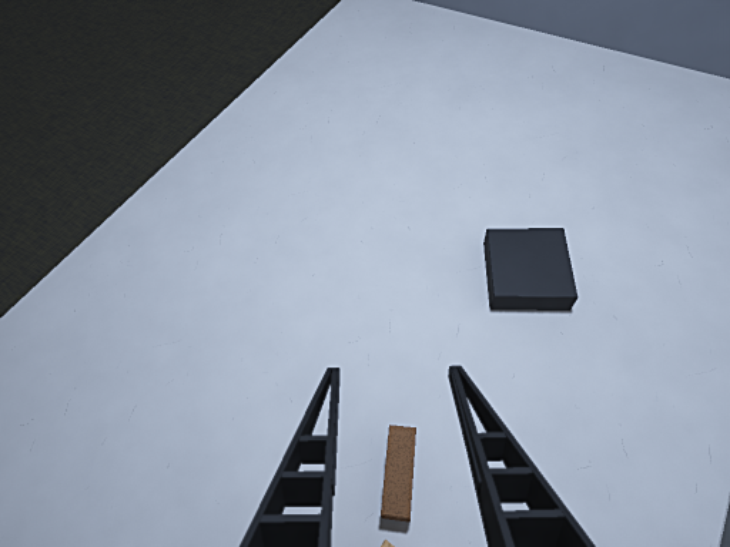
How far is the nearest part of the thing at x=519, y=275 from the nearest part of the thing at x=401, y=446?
4.7 inches.
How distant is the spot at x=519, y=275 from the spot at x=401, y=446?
6.5 inches.
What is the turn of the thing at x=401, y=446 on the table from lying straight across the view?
83 degrees.
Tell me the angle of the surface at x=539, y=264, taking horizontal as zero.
0 degrees.
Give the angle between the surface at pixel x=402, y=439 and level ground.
0 degrees.
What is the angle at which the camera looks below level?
58 degrees.
